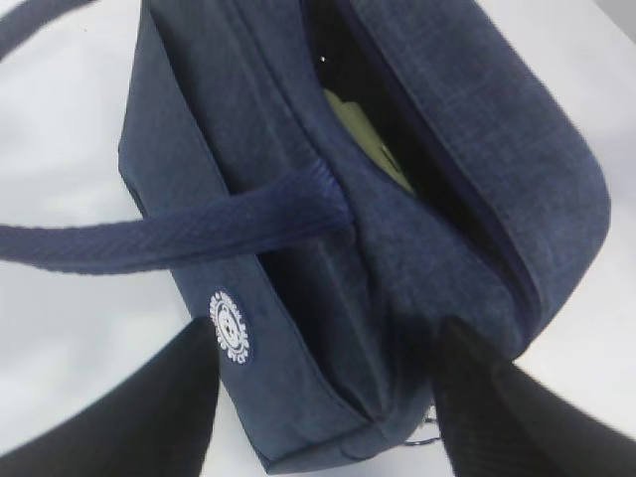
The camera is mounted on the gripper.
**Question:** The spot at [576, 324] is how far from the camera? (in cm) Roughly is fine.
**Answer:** 31

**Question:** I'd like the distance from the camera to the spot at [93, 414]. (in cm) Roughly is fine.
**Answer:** 8

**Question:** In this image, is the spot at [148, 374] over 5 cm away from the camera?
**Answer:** yes

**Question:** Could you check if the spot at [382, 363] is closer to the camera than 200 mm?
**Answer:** yes

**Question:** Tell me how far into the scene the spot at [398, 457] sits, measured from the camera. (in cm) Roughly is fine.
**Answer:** 24

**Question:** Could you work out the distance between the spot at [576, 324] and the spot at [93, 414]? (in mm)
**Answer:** 312

